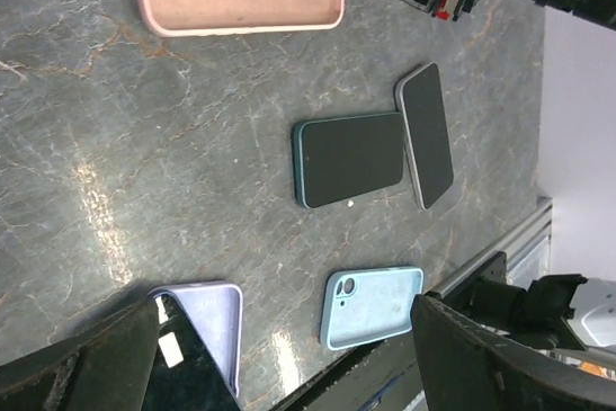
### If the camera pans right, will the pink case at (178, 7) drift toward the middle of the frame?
no

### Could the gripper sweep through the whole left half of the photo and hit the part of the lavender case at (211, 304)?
yes

